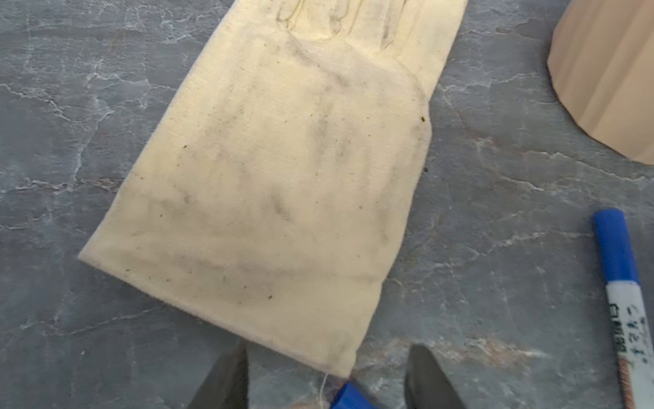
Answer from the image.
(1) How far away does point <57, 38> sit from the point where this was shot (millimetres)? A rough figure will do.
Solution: The z-distance from the camera to point <57, 38> is 221 millimetres.
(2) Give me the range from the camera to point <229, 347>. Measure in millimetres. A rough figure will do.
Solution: In camera coordinates, point <229, 347> has a depth of 190 millimetres.
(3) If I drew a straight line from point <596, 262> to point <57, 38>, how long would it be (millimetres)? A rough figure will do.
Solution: Between point <596, 262> and point <57, 38>, the distance is 318 millimetres.
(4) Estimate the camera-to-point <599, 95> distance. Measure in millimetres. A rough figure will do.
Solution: From the viewpoint of this photo, point <599, 95> is 208 millimetres away.
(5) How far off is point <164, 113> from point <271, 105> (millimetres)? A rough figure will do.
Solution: The real-world distance between point <271, 105> and point <164, 113> is approximately 57 millimetres.
